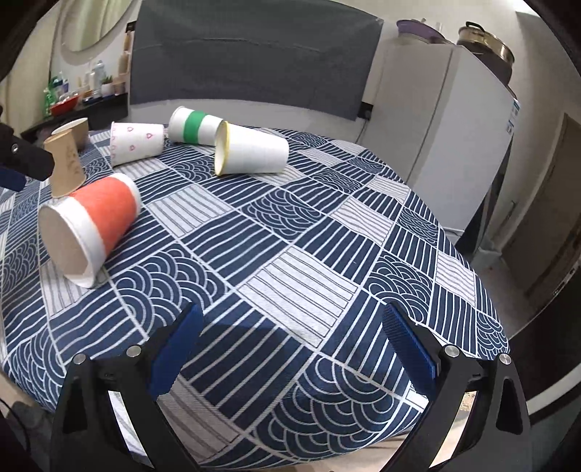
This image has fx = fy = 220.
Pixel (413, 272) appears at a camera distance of 0.22 m.
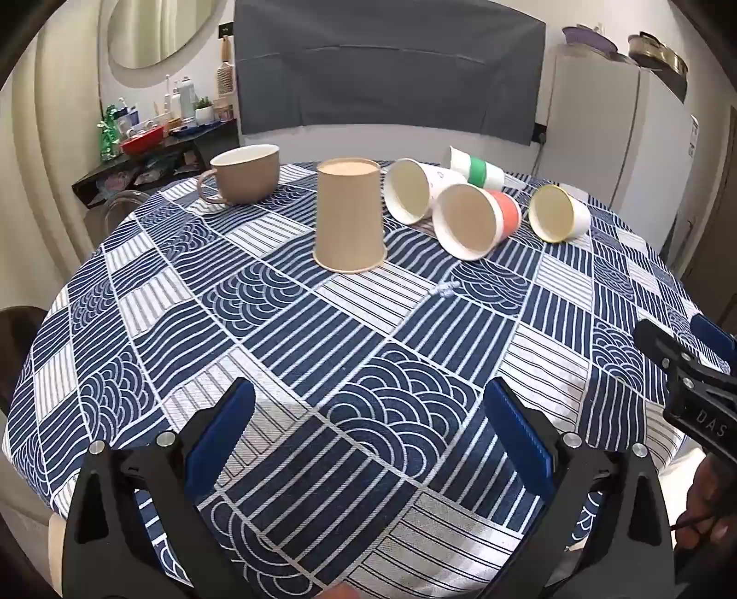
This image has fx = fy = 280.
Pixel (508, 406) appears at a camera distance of 0.09 m.
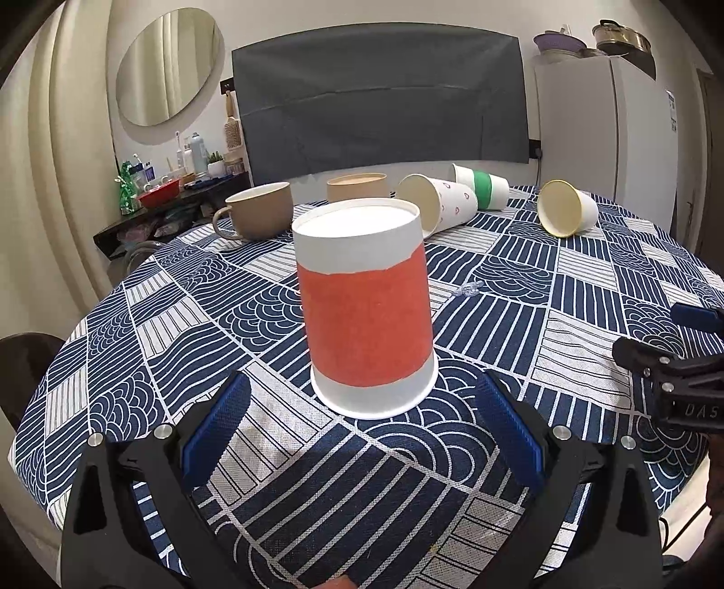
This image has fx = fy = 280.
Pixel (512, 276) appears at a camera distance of 0.22 m.
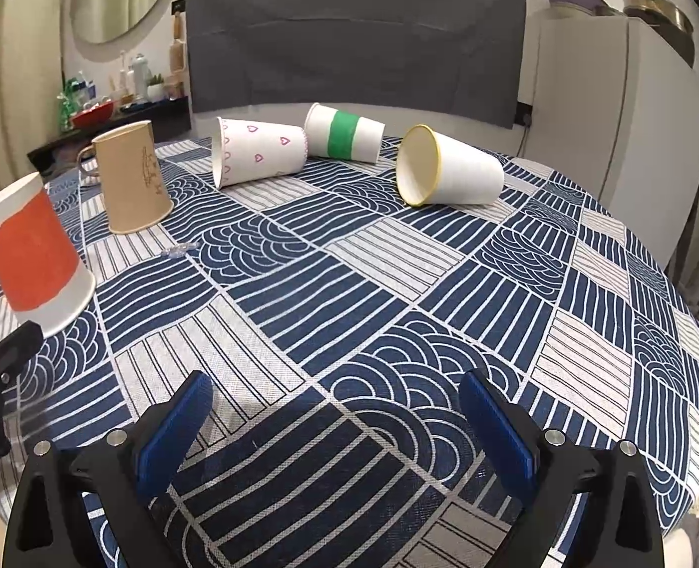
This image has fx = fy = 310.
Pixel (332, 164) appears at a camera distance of 0.35 m.
